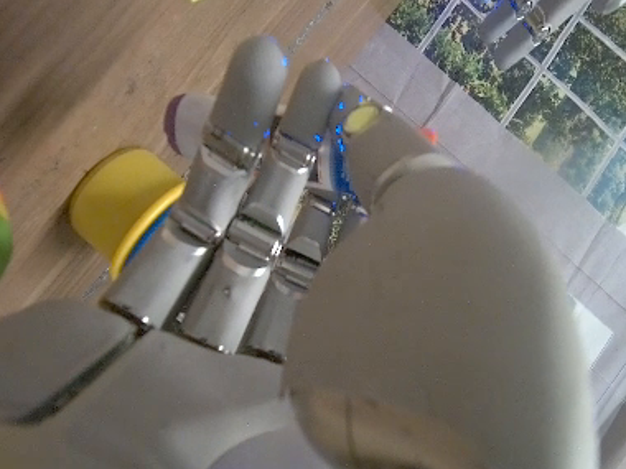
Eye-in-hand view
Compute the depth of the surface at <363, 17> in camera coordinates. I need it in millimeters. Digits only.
530
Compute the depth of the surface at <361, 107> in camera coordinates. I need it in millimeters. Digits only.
102
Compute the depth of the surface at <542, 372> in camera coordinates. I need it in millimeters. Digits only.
44
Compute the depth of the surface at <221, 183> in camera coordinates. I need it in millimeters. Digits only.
102
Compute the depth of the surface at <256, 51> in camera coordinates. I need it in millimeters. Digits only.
103
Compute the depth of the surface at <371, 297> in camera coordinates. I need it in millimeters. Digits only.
58
